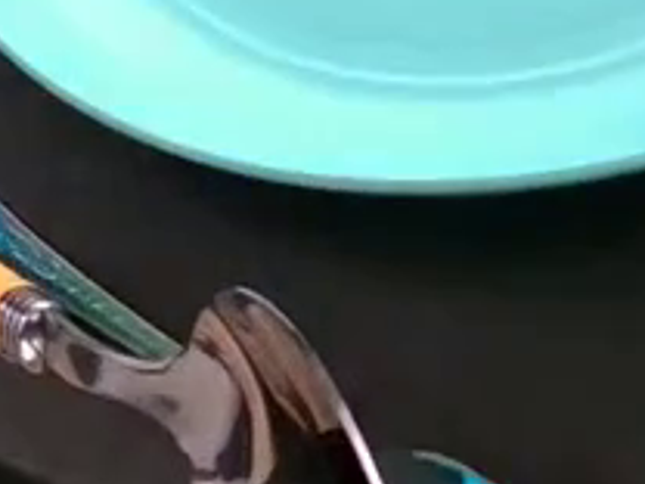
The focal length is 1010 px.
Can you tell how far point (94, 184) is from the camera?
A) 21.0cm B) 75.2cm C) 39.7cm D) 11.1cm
A
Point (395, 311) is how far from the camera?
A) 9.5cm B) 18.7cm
B
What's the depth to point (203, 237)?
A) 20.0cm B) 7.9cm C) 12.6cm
A
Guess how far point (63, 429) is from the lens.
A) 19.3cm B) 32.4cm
A
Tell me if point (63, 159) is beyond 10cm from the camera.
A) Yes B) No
A
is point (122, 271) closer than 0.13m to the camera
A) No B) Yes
A
